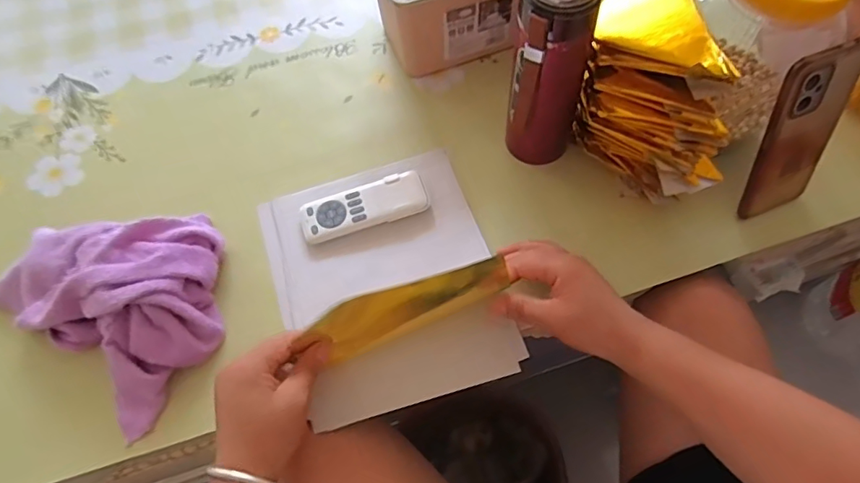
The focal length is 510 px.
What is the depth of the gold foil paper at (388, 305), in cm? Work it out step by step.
Opposite edges: (293, 354), (505, 261)
Actual span parallel to the image plane ~ 20.1 cm
Span in the image = sqrt((505 - 293)**2 + (354 - 261)**2) = 232 px
Depth = focal length * actual span / span in the image = 510 * 20.1 / 232 = 44.2 cm
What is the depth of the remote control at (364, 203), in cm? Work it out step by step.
Opposite edges: (301, 228), (424, 188)
Actual span parallel to the image plane ~ 13.1 cm
Span in the image = sqrt((424 - 301)**2 + (228 - 188)**2) = 129 px
Depth = focal length * actual span / span in the image = 510 * 13.1 / 129 = 51.8 cm
